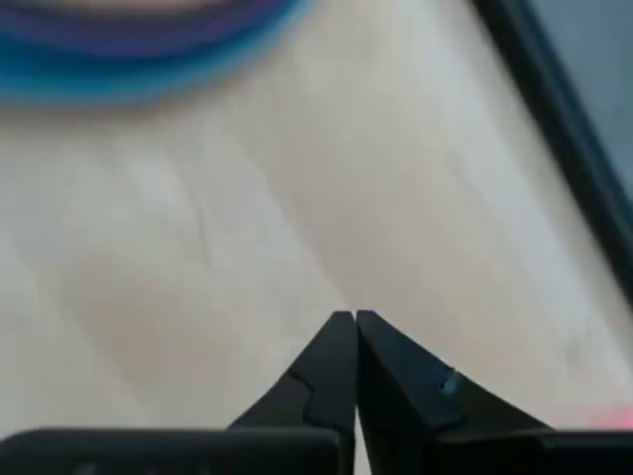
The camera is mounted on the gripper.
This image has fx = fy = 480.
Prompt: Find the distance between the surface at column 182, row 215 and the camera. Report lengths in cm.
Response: 19.6 centimetres

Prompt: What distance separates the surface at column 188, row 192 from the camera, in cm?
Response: 19.7 centimetres

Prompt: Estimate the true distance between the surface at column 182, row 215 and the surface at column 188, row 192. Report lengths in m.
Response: 0.010 metres

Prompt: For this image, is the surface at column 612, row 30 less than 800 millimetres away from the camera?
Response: no

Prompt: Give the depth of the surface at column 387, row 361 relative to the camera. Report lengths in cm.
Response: 7.8 centimetres

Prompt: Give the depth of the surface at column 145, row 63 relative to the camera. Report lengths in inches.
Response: 6.8 inches

